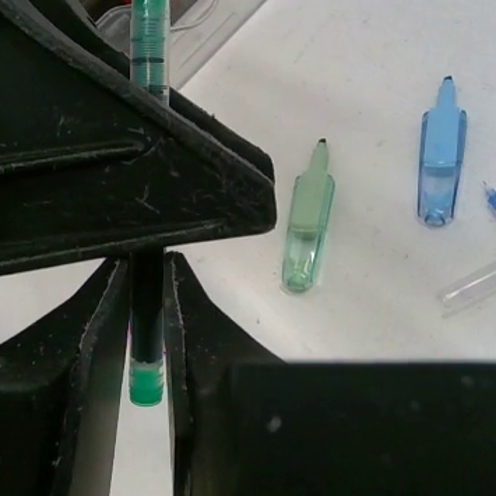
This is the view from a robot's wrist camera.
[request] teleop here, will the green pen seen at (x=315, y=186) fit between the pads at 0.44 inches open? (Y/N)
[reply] N
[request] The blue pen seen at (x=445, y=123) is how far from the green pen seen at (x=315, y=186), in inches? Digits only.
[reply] 3.6
